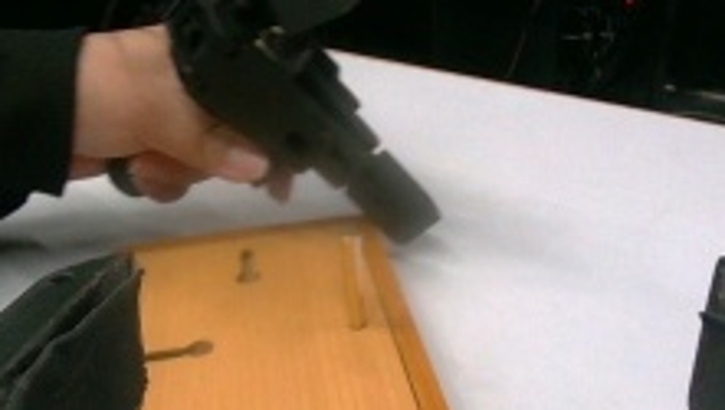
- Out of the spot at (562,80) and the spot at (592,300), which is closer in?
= spot at (592,300)
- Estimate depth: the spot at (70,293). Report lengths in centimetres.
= 8.1
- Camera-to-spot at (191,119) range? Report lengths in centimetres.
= 29.8
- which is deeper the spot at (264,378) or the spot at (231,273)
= spot at (231,273)
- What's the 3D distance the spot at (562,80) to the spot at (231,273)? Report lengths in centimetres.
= 179.8
